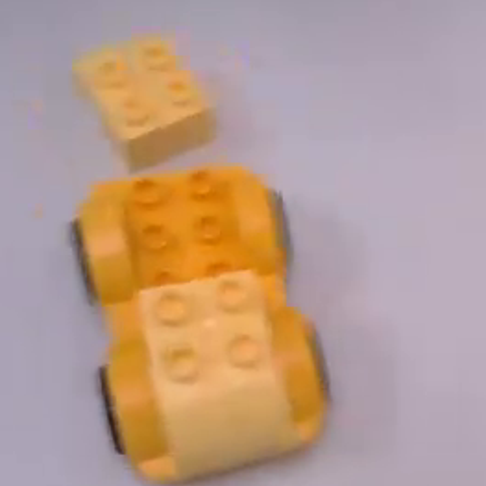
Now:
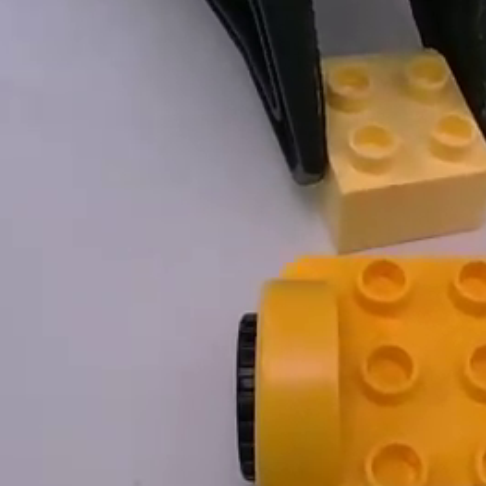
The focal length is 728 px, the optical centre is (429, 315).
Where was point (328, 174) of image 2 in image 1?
[103, 128]
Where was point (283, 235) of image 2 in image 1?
[85, 166]
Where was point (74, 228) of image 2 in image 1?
out of view
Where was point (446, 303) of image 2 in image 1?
[183, 197]
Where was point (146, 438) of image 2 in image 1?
[30, 293]
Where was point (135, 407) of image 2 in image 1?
[19, 278]
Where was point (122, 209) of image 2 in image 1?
out of view
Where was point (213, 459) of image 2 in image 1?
[70, 298]
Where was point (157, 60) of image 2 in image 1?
out of view
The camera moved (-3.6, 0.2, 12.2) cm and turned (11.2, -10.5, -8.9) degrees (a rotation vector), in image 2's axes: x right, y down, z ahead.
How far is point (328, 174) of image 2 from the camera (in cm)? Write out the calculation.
Same point in image 1: (103, 128)
Lens distortion: small
Without the rotation = (103, 128) rotated by (-11.2, 10.5, 8.9) degrees = (279, 247)
Shift in y = 247 - 174 = 73 px
Pixels from centre = 247 - 315 = -68 px
Depth = (focal length * move down - pixels from centre * move ahead) / shift = (728 * 0.2 - (-68) * 12.2) / 73 = (145.6 - (-829.6)) / 73 = 975.2 / 73 = 13.4 cm
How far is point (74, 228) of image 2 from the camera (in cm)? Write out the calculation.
Same point in image 1: out of view, so can't triangulate
Depth by eye: about 14.5 cm
